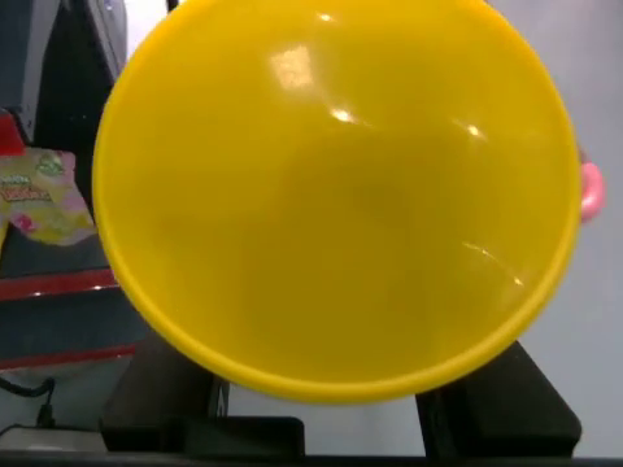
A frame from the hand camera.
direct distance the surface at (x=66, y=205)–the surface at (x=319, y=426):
849 mm
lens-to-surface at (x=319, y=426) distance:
1151 mm
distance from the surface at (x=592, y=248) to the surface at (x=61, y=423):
1836 mm
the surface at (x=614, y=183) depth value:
1813 mm
